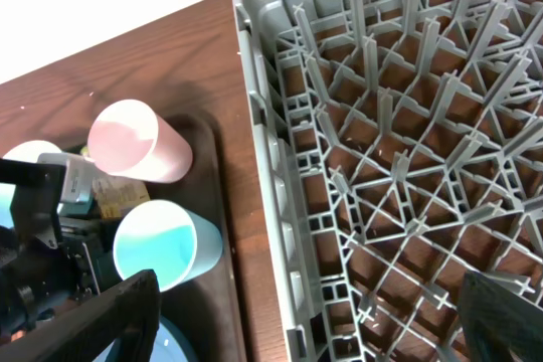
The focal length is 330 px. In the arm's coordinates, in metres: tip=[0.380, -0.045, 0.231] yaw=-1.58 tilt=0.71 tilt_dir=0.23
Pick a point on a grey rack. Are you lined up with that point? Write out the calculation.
Grey rack: at (444, 110)
Spot straight below the gripper: (363, 276)
Gap right in the picture: about 0.082 m
Gap up in the picture: about 0.149 m
Picture right, in the arm's axes = (cos(yaw), sin(yaw)) = (cos(-1.58), sin(-1.58)) = (-0.009, -1.000)
Picture up, in the arm's axes = (-sin(yaw), cos(yaw)) = (1.000, -0.009)
Move = gap right * picture right + gap up * picture up = 0.082 * (-0.009, -1.000) + 0.149 * (1.000, -0.009) = (0.148, -0.083) m
New position = tip + move = (0.380, -0.045) + (0.148, -0.083) = (0.528, -0.128) m
Distance to move = sqrt(0.148^2 + (-0.083)^2) = 0.170 m
Lined up (within 0.02 m)? 0.170 >= 0.02, so no
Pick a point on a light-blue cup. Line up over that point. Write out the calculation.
Light-blue cup: at (168, 241)
Spot straight below the gripper: (363, 276)
Gap right in the picture: about -0.195 m
Gap up in the picture: about 0.032 m
Picture right, in the arm's axes = (cos(yaw), sin(yaw)) = (cos(-1.58), sin(-1.58)) = (-0.009, -1.000)
Picture up, in the arm's axes = (-sin(yaw), cos(yaw)) = (1.000, -0.009)
Move = gap right * picture right + gap up * picture up = -0.195 * (-0.009, -1.000) + 0.032 * (1.000, -0.009) = (0.034, 0.195) m
New position = tip + move = (0.380, -0.045) + (0.034, 0.195) = (0.414, 0.150) m
Distance to move = sqrt(0.034^2 + 0.195^2) = 0.198 m
Lined up before the move (within 0.02 m)? 0.198 >= 0.02, so no
